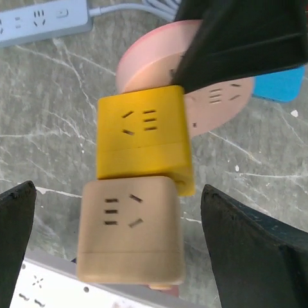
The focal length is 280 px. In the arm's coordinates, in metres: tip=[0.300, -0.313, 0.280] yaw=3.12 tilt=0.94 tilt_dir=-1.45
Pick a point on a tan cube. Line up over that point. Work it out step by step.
Tan cube: at (128, 230)
Where the gripper would land: (121, 186)
Gap right in the picture: about 0.005 m
Gap up in the picture: about -0.023 m
Picture right, in the arm's axes = (cos(yaw), sin(yaw)) = (cos(3.12), sin(3.12)) = (-1.000, 0.022)
Picture up, in the arm's axes = (-sin(yaw), cos(yaw)) = (-0.022, -1.000)
Move = gap right * picture right + gap up * picture up = 0.005 * (-1.000, 0.022) + (-0.023) * (-0.022, -1.000) = (-0.004, 0.023) m
Target = tip + move = (0.300, -0.313) + (-0.004, 0.023) = (0.296, -0.290) m
Length of the move = sqrt((-0.004)^2 + 0.023^2) = 0.023 m
Lined up before the move (within 0.02 m)? 0.023 >= 0.02, so no
